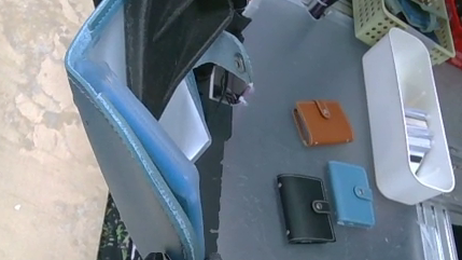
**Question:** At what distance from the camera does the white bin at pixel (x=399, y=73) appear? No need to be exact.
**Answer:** approximately 80cm

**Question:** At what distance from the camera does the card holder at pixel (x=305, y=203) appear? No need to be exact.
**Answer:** approximately 62cm

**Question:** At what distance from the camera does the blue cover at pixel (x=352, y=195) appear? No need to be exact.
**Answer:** approximately 67cm

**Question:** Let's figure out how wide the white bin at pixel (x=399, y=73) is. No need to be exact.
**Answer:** approximately 13cm

